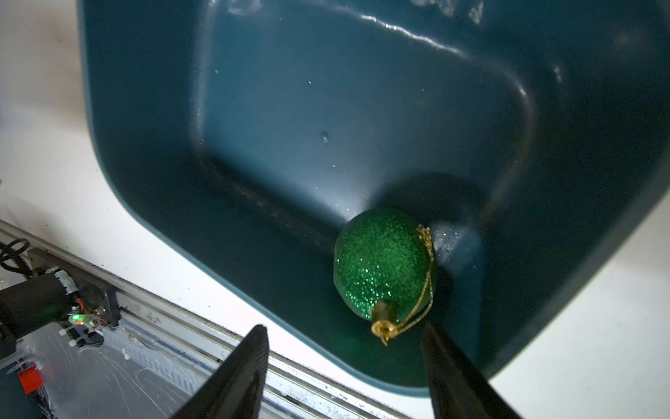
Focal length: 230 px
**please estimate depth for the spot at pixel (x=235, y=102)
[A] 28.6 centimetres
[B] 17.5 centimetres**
[B] 17.5 centimetres

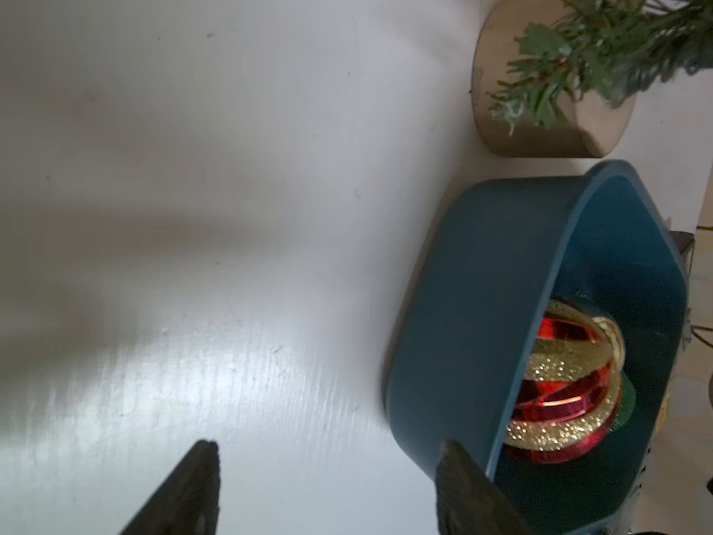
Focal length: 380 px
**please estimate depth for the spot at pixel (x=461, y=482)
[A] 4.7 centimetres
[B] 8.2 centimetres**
[B] 8.2 centimetres

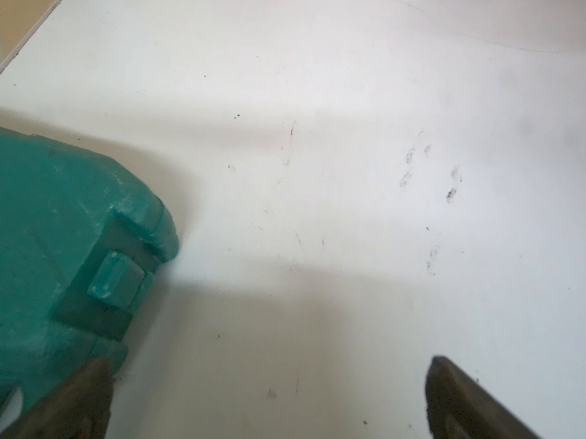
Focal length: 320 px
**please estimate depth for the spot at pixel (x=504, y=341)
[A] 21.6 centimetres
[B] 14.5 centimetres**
[B] 14.5 centimetres

